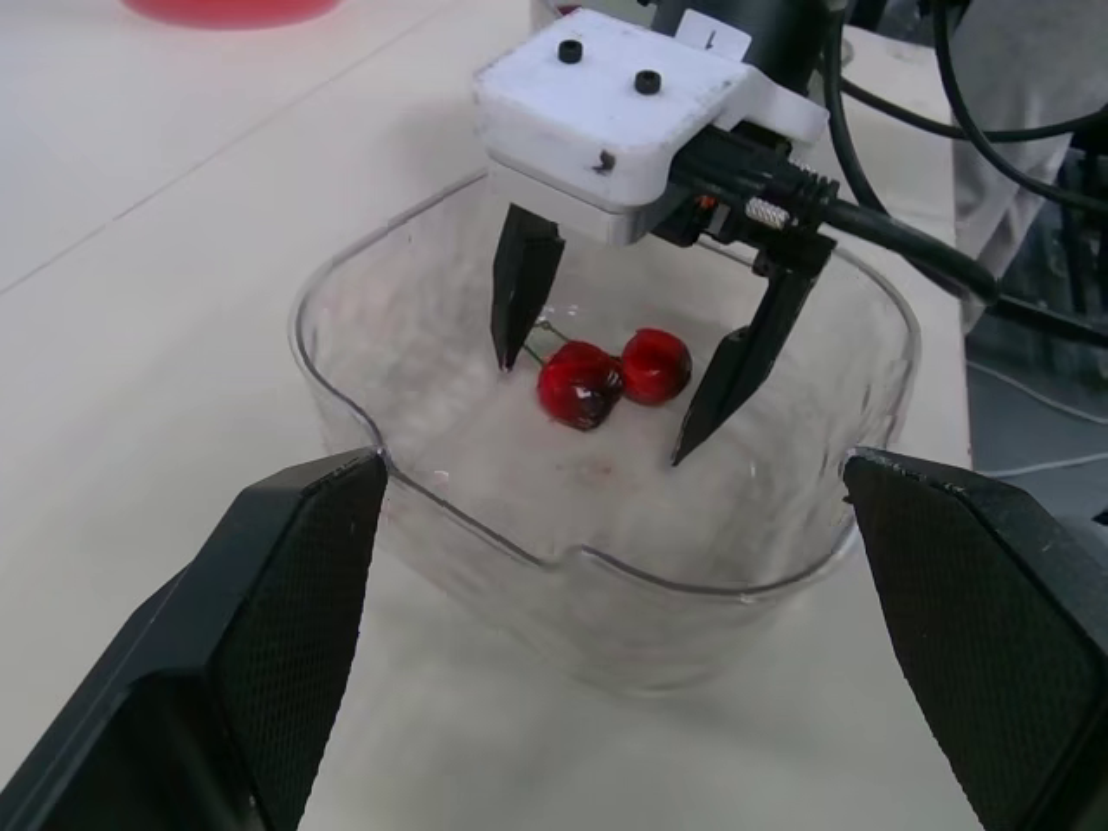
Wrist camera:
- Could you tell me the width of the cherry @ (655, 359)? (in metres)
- 0.026 m
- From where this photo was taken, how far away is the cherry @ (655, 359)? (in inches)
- 10.2 in
